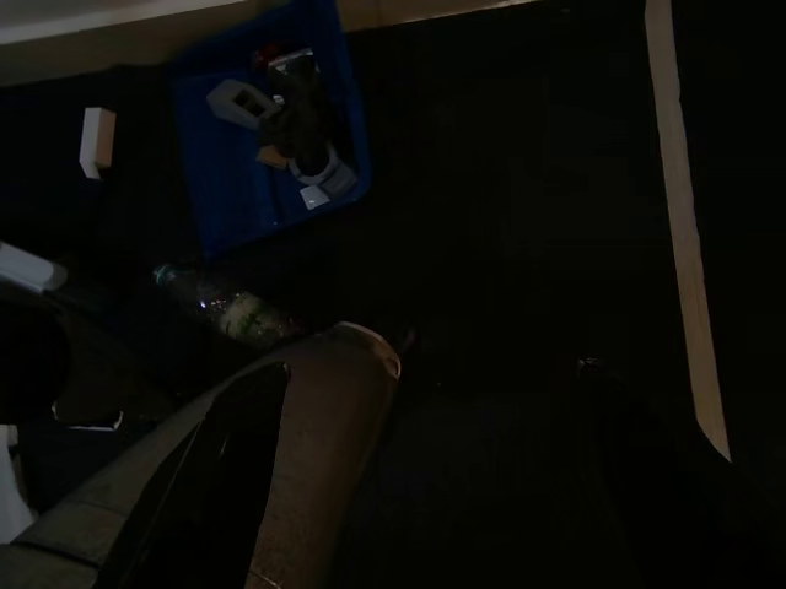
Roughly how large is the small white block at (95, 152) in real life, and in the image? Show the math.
Physical size ≈ 9.0 cm
Opposite edges: (93, 178), (100, 109)
Size in the image = √((100 − 93)² + (178 − 109)²) = 69 px
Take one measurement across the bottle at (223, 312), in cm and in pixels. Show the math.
Physical size ≈ 5.2 cm
Opposite edges: (216, 327), (235, 288)
Size in the image = √((235 − 216)² + (327 − 288)²) = 43 px
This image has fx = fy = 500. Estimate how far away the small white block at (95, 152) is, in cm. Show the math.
Distance = focal length × physical size / size in the image = 500 × 9.0 / 69 = 65.2 cm
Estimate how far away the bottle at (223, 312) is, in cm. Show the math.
Distance = focal length × physical size / size in the image = 500 × 5.2 / 43 = 60.5 cm
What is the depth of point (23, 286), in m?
0.588
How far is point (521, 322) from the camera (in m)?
0.620
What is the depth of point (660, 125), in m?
0.612
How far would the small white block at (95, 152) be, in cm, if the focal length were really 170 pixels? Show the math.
Distance = focal length × physical size / size in the image = 170 × 9.0 / 69 = 22.2 cm
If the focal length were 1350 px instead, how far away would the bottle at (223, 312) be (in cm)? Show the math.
Distance = focal length × physical size / size in the image = 1350 × 5.2 / 43 = 163.3 cm
